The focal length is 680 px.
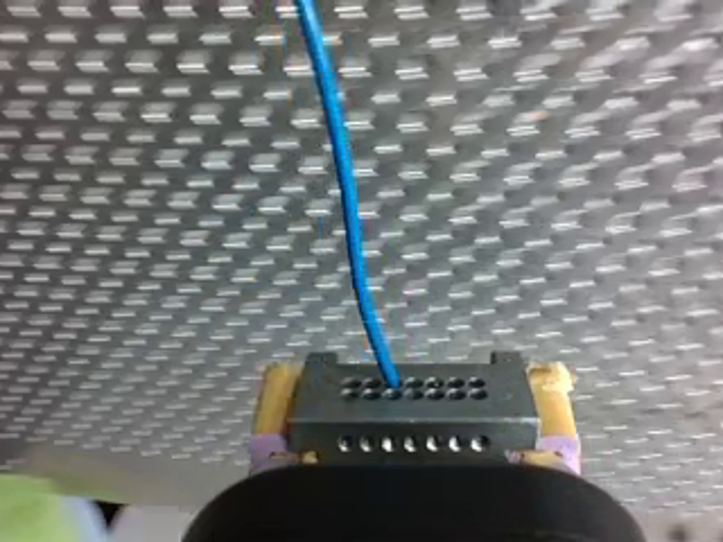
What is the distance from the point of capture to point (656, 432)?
0.326m

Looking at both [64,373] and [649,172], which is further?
[64,373]

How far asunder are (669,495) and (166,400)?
285 mm

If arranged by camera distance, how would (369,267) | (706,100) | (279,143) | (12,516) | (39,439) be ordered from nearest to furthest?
(706,100), (279,143), (369,267), (39,439), (12,516)

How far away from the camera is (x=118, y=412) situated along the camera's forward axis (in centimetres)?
41.3

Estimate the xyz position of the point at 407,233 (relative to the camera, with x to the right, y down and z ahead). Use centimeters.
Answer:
(1.9, -1.6, 28.3)

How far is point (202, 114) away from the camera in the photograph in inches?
10.58

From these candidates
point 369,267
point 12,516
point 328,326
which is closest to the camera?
point 369,267

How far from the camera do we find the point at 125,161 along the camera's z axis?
0.292m

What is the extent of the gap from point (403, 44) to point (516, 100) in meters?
0.043

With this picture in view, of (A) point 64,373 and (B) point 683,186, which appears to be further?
(A) point 64,373

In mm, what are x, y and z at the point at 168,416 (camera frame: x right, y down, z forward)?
(-113, 86, 406)

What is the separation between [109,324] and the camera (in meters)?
0.363

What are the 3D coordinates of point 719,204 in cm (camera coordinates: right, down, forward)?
(13.1, -2.4, 24.3)

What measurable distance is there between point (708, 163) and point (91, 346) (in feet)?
1.029

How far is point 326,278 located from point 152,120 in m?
0.097

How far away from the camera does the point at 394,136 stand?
0.256 metres

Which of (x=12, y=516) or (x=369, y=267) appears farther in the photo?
(x=12, y=516)

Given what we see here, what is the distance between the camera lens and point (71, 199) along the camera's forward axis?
1.023 ft

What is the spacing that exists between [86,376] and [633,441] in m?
0.300

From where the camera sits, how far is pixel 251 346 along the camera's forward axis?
35.2 centimetres

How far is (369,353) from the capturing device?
33.6 cm

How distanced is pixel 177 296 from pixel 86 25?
131 millimetres
